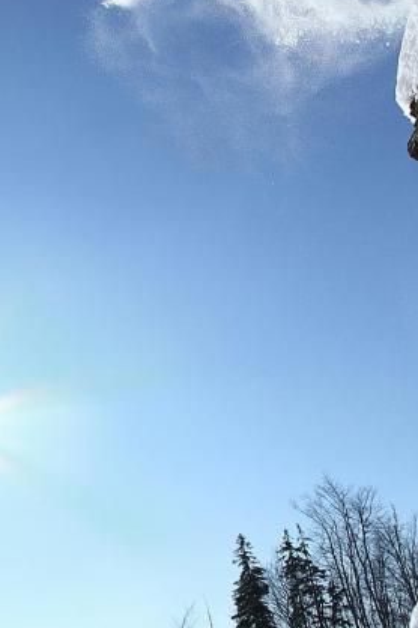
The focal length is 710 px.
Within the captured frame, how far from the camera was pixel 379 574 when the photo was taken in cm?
4388

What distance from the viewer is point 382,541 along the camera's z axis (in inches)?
1778

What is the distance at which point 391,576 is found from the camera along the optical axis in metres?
44.5

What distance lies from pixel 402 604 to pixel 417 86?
4276 centimetres

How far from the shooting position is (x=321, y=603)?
40009 millimetres

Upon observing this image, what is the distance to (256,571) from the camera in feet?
116

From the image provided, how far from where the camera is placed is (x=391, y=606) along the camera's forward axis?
43.9 meters

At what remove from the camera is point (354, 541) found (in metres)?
44.6

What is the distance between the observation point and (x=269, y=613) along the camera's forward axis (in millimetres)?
34673

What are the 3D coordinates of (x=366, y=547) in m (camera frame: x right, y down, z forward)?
(8.83, 13.16, 44.47)

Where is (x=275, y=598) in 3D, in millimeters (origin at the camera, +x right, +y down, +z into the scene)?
(3586, 15944, 43803)

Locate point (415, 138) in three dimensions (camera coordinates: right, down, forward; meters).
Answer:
(1.97, -1.71, 6.92)

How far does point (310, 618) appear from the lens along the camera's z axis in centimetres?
3985
